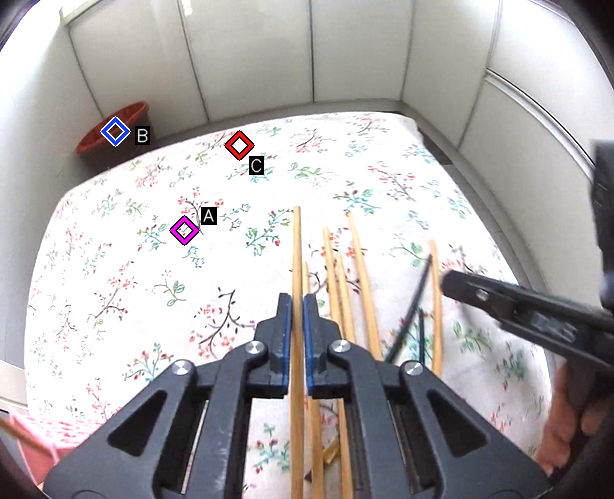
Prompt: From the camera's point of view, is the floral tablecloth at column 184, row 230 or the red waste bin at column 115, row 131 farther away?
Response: The red waste bin.

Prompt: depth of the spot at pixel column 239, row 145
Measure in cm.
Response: 26.2 centimetres.

